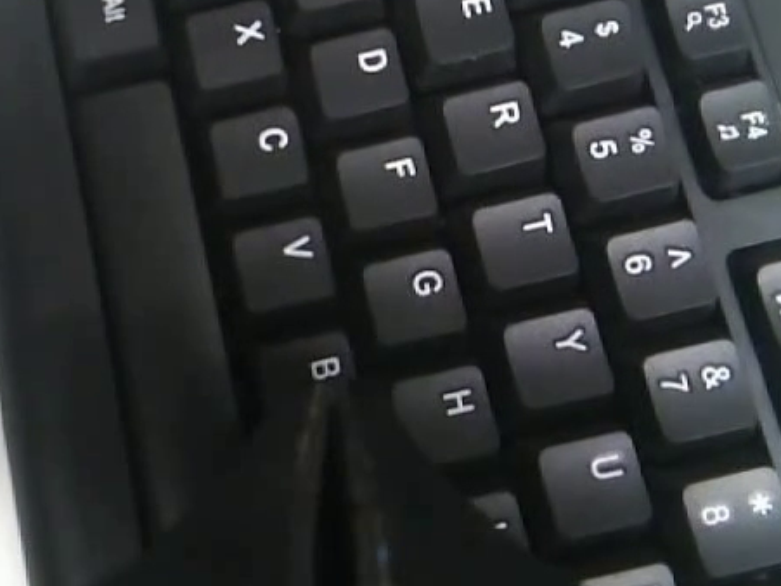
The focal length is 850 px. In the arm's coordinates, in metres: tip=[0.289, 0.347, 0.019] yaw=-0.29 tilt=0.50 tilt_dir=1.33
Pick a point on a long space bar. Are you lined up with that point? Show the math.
Long space bar: pixel (158, 292)
Spot straight below the gripper: (331, 479)
Gap right in the image ~ -0.028 m
Gap up in the image ~ 0.028 m
Image right, in the arm's axes = (cos(yaw), sin(yaw)) = (cos(-0.29), sin(-0.29)) = (0.958, -0.286)
Image up, in the arm's axes = (-sin(yaw), cos(yaw)) = (0.286, 0.958)
Move = gap right * image right + gap up * image up = -0.028 * (0.958, -0.286) + 0.028 * (0.286, 0.958) = (-0.019, 0.035) m
Target = tip + move = (0.289, 0.347) + (-0.019, 0.035) = (0.270, 0.382) m
Distance to move = sqrt((-0.019)**2 + 0.035**2) = 0.040 m
Lined up (within 0.02 m)? 0.040 >= 0.02, so no
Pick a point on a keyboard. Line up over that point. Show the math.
Keyboard: pixel (489, 143)
Spot straight below the gripper: (331, 479)
Gap right in the image ~ 0.025 m
Gap up in the image ~ 0.053 m
Image right, in the arm's axes = (cos(yaw), sin(yaw)) = (cos(-0.29), sin(-0.29)) = (0.958, -0.286)
Image up, in the arm's axes = (-sin(yaw), cos(yaw)) = (0.286, 0.958)
Move = gap right * image right + gap up * image up = 0.025 * (0.958, -0.286) + 0.053 * (0.286, 0.958) = (0.039, 0.044) m
Target = tip + move = (0.289, 0.347) + (0.039, 0.044) = (0.328, 0.391) m
Distance to move = sqrt(0.039**2 + 0.044**2) = 0.059 m
Lined up to begin with (within 0.02 m)? 0.059 >= 0.02, so no
